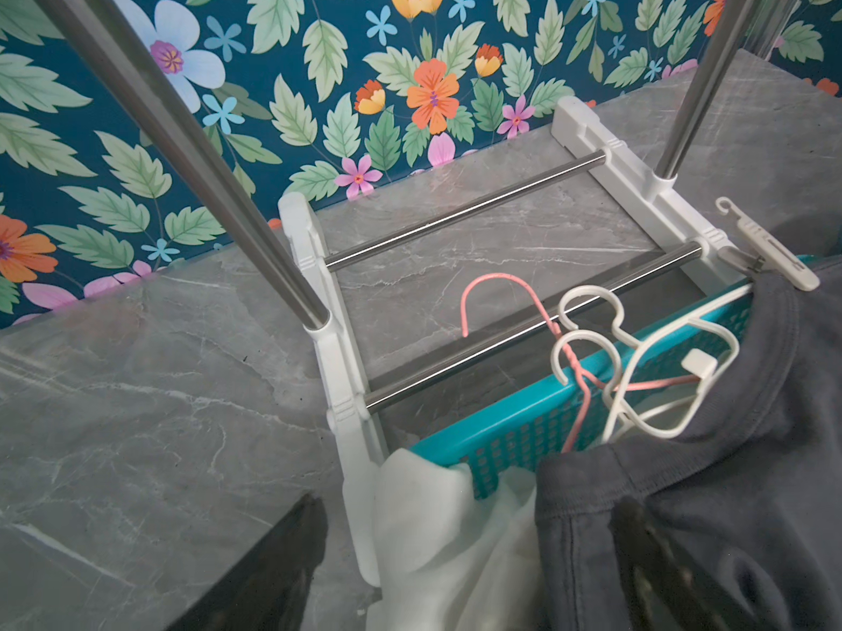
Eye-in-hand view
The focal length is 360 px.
With the basket at (521, 439) and the shirt at (839, 432) compared, the object at the greater distance from the fingertips is the shirt.
Since the shirt at (839, 432) won't move, the white cloth at (438, 522) must go to the right in the image to meet it.
Horizontal move in the image needed to bring the white cloth at (438, 522) to the white clip at (768, 249): right.
Sliding the white clip at (768, 249) over to the white cloth at (438, 522) would move it in the image in this vertical direction: down.
